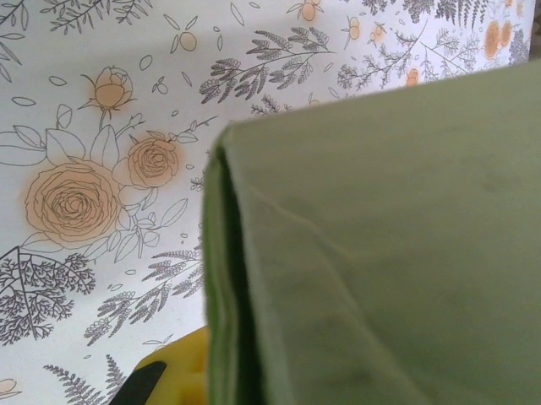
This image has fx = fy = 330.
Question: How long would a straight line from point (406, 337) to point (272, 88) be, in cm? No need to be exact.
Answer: roughly 17 centimetres

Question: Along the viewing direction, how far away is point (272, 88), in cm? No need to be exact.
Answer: roughly 21 centimetres

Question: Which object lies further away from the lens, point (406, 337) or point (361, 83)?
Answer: point (361, 83)

